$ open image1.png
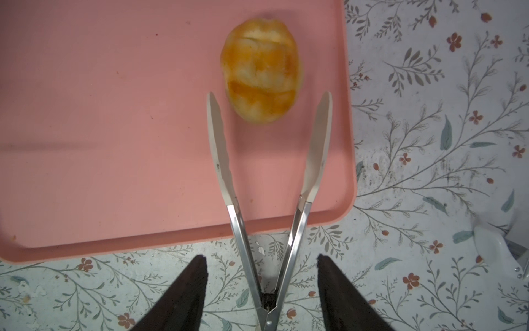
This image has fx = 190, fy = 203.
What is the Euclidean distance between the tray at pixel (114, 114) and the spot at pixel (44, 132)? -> About 7.4 cm
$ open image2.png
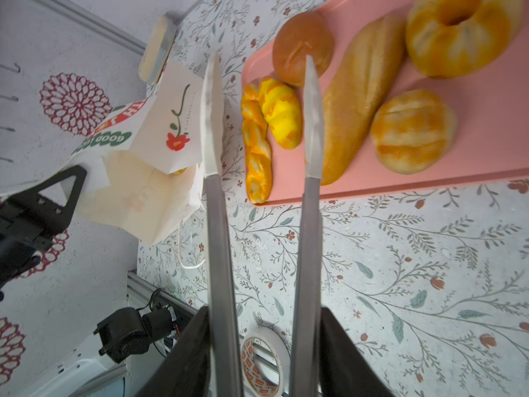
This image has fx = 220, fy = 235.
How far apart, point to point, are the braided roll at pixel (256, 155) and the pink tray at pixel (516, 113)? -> About 30.1 cm
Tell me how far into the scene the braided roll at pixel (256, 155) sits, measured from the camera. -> About 37.4 cm
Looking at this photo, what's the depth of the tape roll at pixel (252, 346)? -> About 39.9 cm
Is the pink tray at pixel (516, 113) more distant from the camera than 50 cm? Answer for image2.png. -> No
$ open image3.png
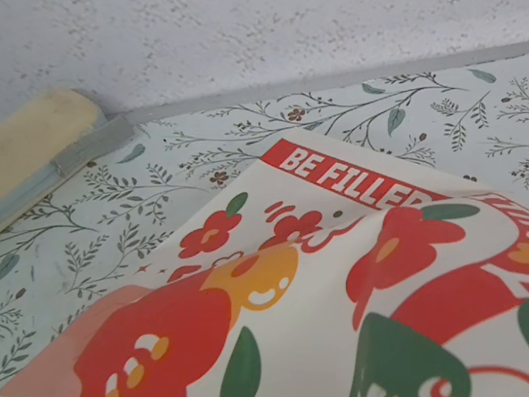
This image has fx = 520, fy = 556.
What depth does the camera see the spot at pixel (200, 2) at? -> About 50.0 cm
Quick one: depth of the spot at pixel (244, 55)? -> About 53.9 cm
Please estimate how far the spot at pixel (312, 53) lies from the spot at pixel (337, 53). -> About 2.6 cm
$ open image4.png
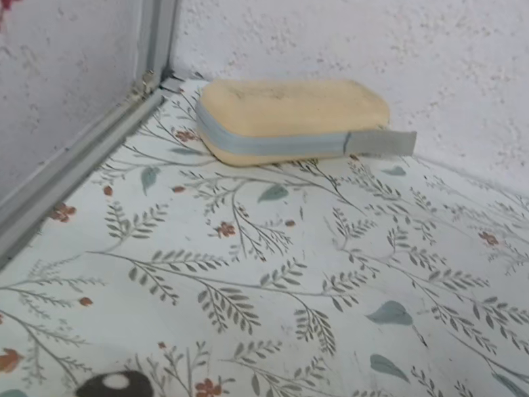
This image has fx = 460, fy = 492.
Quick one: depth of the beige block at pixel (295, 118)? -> About 36.7 cm
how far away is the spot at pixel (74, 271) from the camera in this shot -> About 25.2 cm
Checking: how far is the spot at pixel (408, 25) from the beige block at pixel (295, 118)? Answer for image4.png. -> About 16.5 cm
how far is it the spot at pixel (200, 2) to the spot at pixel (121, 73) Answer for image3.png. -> About 11.0 cm
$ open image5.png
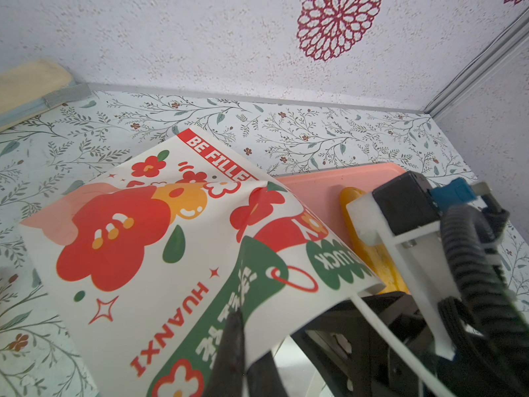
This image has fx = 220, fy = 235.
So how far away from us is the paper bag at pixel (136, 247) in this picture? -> About 13.3 cm
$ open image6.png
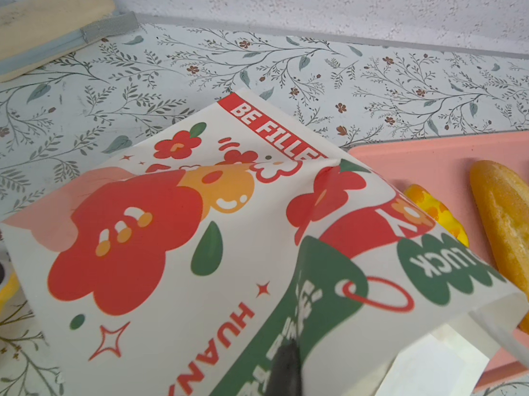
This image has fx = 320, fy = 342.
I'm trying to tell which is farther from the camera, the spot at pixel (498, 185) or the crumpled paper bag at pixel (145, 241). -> The spot at pixel (498, 185)
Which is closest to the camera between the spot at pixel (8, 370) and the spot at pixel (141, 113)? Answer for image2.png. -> The spot at pixel (141, 113)
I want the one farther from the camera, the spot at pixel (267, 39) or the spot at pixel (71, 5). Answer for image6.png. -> The spot at pixel (267, 39)
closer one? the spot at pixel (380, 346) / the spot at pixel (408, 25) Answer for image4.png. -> The spot at pixel (380, 346)
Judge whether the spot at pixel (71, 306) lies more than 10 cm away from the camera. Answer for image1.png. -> Yes
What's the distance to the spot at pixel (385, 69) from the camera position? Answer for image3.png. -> About 50.6 cm
